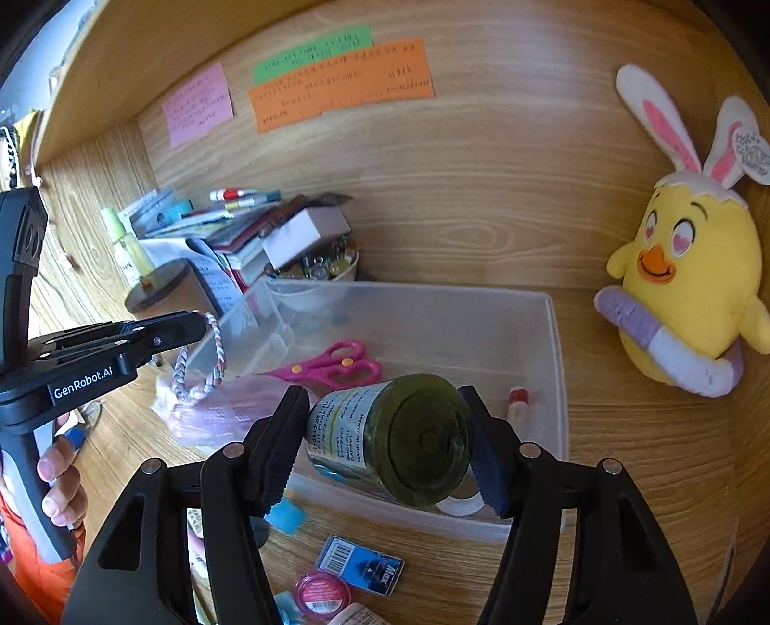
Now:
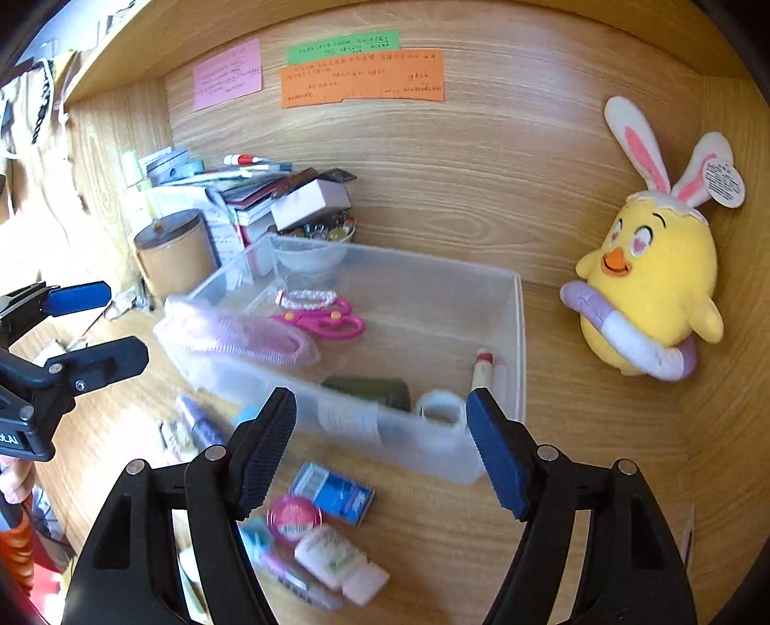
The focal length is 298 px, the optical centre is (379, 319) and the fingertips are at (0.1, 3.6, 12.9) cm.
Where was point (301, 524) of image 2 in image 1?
[330, 601]
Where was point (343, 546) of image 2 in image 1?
[374, 622]
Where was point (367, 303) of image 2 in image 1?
[382, 342]
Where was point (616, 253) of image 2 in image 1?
[654, 252]
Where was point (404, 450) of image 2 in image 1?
[430, 511]
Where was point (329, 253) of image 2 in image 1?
[332, 291]
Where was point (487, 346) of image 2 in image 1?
[520, 380]
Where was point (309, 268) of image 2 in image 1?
[313, 306]
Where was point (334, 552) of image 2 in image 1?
out of view
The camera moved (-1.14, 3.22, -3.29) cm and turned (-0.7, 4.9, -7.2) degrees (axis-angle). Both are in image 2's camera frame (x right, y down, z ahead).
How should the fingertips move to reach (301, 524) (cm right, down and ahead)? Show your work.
Match in image 1: (330, 601)
Lens distortion: too large to triangulate
Depth by eye ~ 14.4 cm
Right of the camera ~ -4.7 cm
Down from the camera ~ 12.4 cm
Offset = (right, down, depth) - fingertips = (-4.7, 12.4, 14.4) - (0.1, 3.6, 12.9) = (-4.8, 8.8, 1.5) cm
Is that point where the fingertips would close? no
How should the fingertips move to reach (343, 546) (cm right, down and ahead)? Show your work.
Match in image 1: (374, 622)
Lens distortion: too large to triangulate
Depth by eye ~ 12.4 cm
Right of the camera ~ -1.9 cm
Down from the camera ~ 12.1 cm
Offset = (right, down, depth) - fingertips = (-1.9, 12.1, 12.4) - (0.1, 3.6, 12.9) = (-2.0, 8.5, -0.5) cm
Is that point where the fingertips would close? no
